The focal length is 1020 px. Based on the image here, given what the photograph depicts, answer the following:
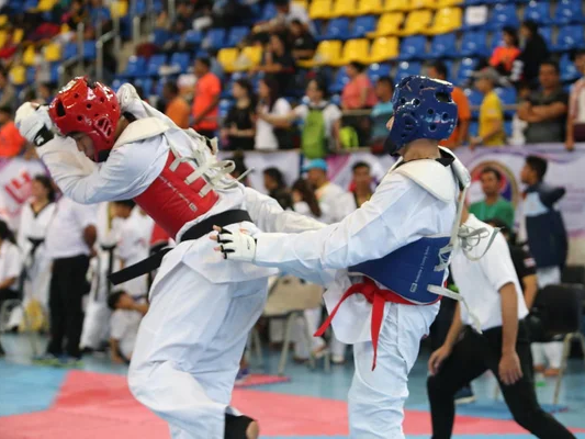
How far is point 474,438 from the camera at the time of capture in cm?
687

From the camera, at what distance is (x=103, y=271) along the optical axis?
10661mm

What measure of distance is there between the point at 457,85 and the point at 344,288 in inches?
360

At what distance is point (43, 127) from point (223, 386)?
1.50 metres

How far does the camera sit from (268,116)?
12.0 m

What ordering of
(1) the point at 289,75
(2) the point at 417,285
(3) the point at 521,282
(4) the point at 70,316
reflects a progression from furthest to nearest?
1. (1) the point at 289,75
2. (4) the point at 70,316
3. (3) the point at 521,282
4. (2) the point at 417,285

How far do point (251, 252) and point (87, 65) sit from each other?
1450cm

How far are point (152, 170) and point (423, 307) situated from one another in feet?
4.43

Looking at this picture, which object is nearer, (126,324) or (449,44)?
(126,324)

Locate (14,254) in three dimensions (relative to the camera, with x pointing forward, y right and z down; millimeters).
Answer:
(10948, -2993, 373)

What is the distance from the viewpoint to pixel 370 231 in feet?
13.3

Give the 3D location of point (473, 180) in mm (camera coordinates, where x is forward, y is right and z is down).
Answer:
(10441, 1860, -400)

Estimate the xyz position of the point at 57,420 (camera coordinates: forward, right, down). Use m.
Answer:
(7.54, -1.74, 1.49)

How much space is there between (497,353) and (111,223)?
674cm

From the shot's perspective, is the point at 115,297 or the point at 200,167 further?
the point at 115,297

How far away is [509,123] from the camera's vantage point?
1253 centimetres

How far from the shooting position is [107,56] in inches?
700

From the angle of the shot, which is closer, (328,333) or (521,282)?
(521,282)

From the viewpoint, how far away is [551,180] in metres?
10.1

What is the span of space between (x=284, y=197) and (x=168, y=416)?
5952 millimetres

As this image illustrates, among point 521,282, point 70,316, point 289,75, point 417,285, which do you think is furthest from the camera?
point 289,75

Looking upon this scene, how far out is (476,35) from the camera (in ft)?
46.3

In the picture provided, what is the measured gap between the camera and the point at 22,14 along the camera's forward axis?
2123 cm
